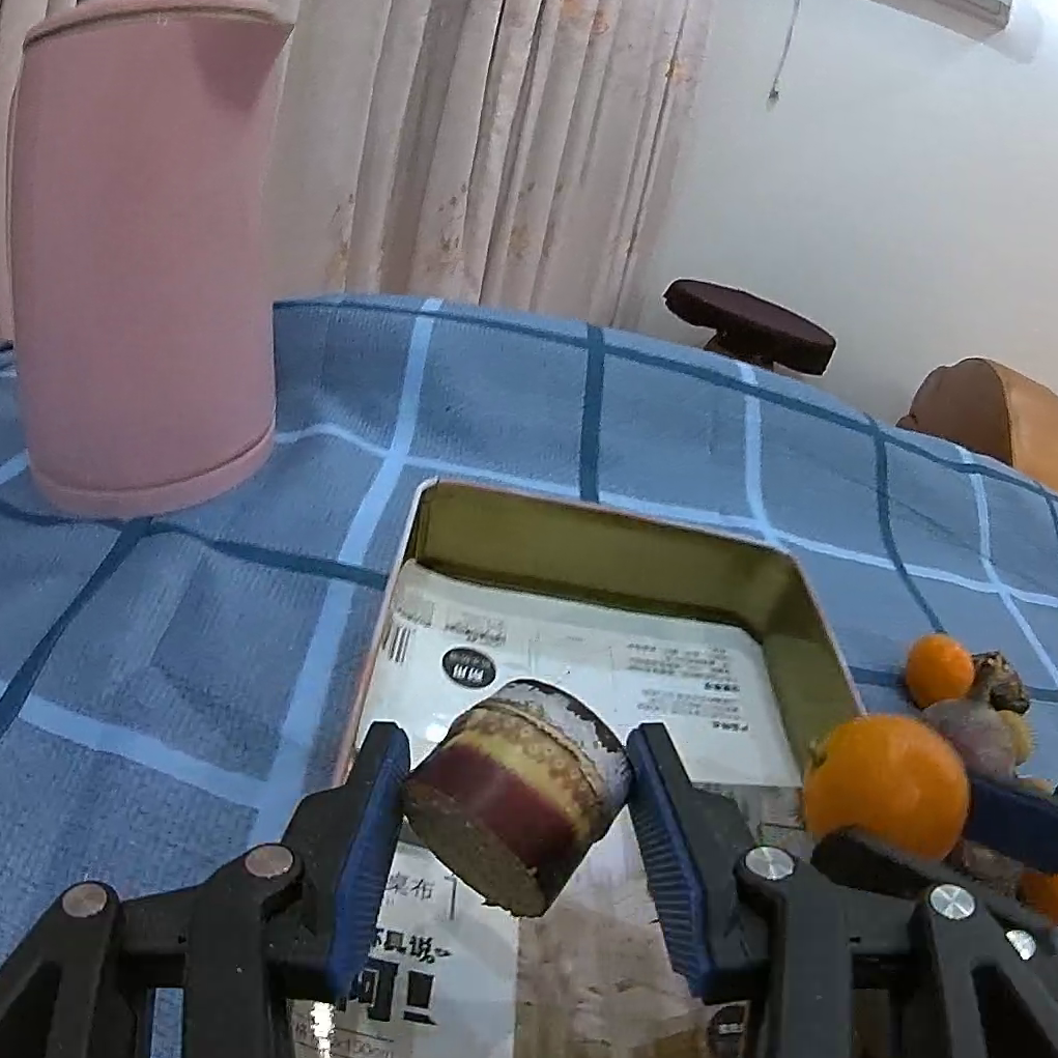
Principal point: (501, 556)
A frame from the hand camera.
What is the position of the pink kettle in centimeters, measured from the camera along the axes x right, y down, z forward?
-14.1, -12.2, 19.2
